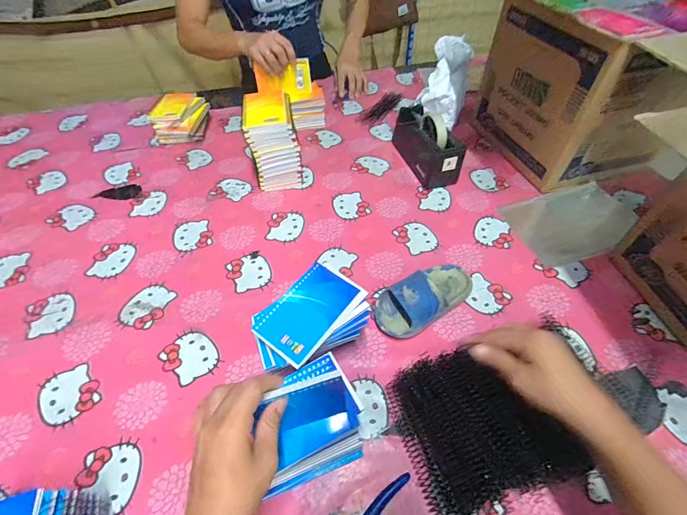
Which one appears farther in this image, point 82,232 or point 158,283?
point 82,232

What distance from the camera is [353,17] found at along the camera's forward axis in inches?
42.43

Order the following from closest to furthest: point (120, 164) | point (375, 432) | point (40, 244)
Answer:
point (375, 432), point (40, 244), point (120, 164)

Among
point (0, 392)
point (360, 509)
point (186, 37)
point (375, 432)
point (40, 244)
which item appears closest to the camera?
point (360, 509)

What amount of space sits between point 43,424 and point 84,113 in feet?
2.914

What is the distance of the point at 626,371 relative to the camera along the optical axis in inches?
18.83

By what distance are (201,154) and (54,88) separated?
115.5 cm

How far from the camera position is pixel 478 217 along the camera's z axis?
0.701m

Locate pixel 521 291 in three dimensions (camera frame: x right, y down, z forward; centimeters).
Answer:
(29.9, 5.8, 57.8)

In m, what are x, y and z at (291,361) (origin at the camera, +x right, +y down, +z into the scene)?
(-0.063, 0.125, 0.420)

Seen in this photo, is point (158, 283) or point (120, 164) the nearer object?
point (158, 283)

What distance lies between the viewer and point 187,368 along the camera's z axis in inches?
20.18

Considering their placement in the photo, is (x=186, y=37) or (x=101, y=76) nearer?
(x=186, y=37)

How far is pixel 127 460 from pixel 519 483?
0.468 metres

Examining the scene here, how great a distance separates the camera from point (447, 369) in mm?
440

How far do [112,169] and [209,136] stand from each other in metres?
0.238

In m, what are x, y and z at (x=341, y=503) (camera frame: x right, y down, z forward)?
(-0.002, 0.286, 0.403)

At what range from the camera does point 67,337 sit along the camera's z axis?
0.549 meters

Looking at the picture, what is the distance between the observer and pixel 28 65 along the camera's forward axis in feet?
4.595

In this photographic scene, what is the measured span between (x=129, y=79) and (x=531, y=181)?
1641mm

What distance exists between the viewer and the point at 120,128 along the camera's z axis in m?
0.942

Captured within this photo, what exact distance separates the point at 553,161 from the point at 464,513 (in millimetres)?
638

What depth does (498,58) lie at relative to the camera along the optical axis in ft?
2.527
